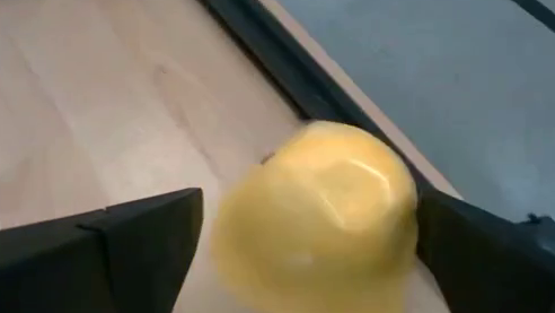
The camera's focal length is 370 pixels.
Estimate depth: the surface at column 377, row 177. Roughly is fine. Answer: Estimated at 10 cm.
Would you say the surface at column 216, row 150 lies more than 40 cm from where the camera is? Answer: no
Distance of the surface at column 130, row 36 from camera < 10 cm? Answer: no
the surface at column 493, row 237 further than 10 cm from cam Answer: no
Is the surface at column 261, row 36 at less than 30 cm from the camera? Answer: yes
